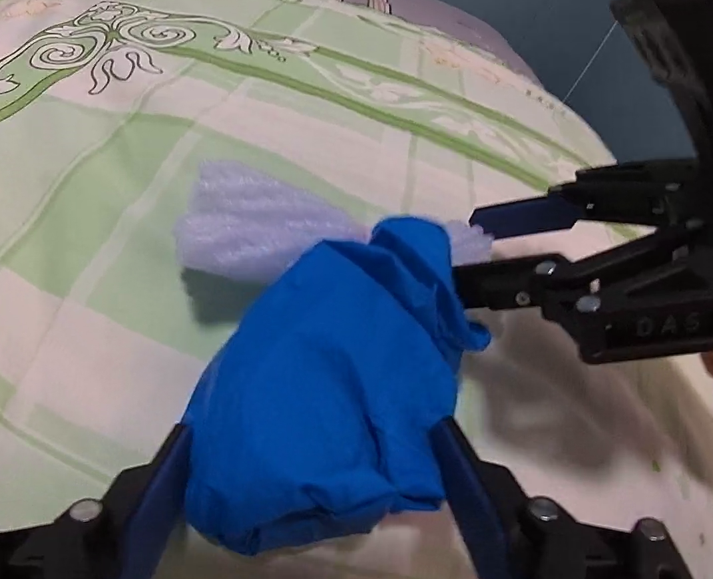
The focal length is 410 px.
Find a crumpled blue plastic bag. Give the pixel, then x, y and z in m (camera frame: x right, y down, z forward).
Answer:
(321, 396), at (-0.008, 0.024, 0.090)

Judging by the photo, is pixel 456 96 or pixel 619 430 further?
pixel 456 96

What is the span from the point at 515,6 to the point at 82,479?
1588 millimetres

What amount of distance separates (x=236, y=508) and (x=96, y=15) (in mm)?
437

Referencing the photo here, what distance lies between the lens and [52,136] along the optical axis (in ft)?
0.552

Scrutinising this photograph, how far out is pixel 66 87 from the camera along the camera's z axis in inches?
7.73

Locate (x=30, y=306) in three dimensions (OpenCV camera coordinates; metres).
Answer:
(-0.120, 0.004, 0.117)

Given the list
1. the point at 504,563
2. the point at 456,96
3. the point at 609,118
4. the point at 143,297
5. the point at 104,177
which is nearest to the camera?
the point at 504,563

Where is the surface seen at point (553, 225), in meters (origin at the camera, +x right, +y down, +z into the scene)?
(0.098, -0.033, 0.184)

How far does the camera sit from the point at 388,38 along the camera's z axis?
383 millimetres

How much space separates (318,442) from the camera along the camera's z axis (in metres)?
0.084

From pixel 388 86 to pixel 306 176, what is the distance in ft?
0.526

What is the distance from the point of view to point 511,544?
63 millimetres

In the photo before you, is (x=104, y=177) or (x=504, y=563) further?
(x=104, y=177)

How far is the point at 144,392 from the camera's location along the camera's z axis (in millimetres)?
116

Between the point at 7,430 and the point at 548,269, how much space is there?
18.3 cm

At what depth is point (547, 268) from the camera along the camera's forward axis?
12.3cm

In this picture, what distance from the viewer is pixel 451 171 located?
10.26 inches
